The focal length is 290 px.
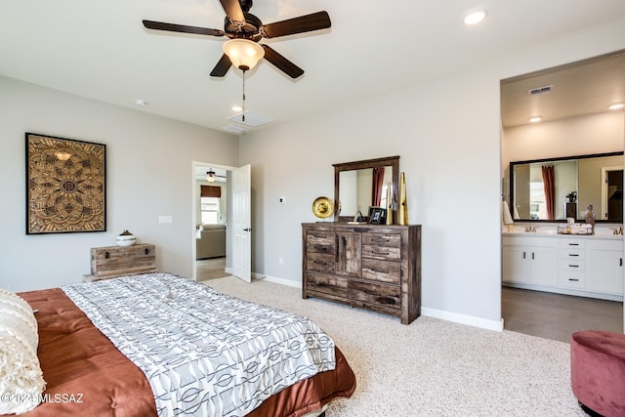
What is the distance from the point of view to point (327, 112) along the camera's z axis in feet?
14.7

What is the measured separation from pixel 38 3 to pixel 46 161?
2.09m

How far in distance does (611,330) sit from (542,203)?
239cm

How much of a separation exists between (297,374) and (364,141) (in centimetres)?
324

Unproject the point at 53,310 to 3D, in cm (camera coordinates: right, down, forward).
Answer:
(-159, 62, 179)

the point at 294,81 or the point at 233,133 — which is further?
the point at 233,133

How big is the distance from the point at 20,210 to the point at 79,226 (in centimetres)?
58

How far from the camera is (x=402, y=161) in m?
3.70

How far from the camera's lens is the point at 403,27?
97.2 inches

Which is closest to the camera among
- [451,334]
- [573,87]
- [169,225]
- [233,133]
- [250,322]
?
[250,322]

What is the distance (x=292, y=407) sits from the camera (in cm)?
143

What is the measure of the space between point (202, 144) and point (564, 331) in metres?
5.64

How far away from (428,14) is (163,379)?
9.44 ft

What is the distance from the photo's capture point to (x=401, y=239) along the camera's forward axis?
127 inches

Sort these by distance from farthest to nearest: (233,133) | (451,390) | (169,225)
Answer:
(233,133), (169,225), (451,390)

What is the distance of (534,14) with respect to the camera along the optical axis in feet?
7.50

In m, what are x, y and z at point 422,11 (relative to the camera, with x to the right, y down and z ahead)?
(0.85, -1.53, 2.27)

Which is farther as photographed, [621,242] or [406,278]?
[621,242]

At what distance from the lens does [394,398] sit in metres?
1.92

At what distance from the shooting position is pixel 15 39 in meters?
2.64

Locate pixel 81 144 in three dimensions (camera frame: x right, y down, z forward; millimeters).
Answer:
(-3054, -852, 3865)

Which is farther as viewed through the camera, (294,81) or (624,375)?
(294,81)

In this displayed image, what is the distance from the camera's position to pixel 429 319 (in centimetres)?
336
